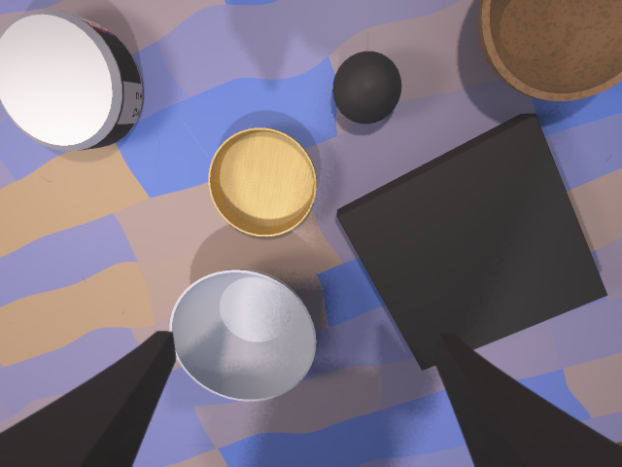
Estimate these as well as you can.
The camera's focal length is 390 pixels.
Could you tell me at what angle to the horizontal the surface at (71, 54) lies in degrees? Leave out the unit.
0
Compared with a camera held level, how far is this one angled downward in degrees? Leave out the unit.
73
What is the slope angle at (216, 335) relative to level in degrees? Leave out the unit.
57
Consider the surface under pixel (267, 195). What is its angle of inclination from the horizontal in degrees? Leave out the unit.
0
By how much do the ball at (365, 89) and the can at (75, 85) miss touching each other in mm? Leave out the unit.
133
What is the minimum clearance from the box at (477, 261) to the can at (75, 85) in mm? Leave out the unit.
157
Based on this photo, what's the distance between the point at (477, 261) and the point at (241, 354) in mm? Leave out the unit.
195
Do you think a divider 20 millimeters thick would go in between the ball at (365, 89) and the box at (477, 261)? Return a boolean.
True
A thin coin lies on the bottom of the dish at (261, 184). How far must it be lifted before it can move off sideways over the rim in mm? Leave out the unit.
16
